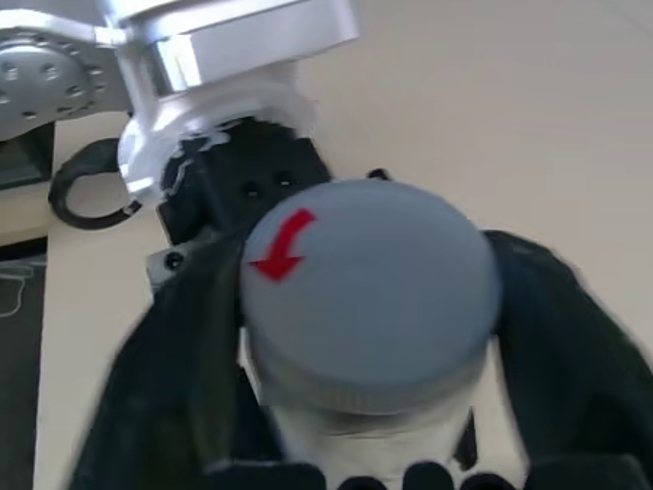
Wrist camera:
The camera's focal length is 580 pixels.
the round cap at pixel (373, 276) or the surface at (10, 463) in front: round cap at pixel (373, 276)
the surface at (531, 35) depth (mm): 623
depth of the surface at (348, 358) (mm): 100
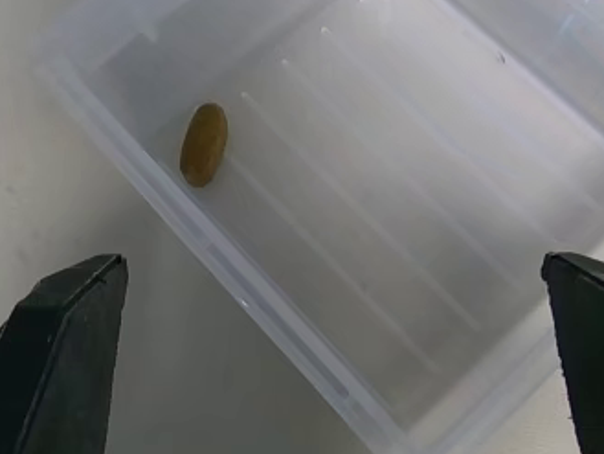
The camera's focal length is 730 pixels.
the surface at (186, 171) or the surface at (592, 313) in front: surface at (592, 313)
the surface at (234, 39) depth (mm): 188
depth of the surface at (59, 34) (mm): 192
